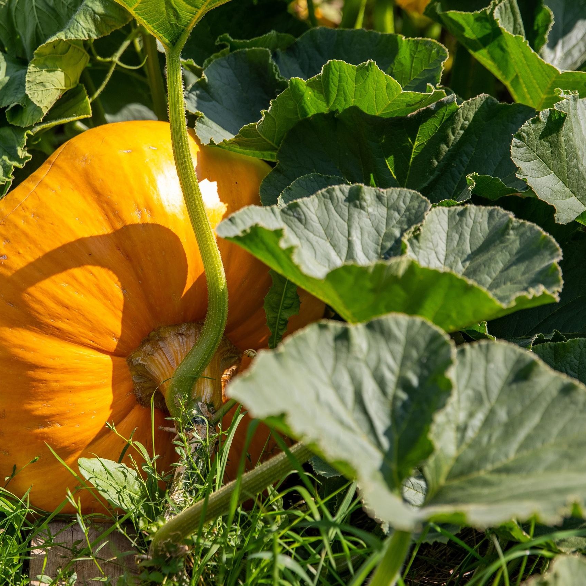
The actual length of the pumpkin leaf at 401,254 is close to 280 millimeters.
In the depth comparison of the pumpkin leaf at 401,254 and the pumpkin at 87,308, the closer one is the pumpkin leaf.
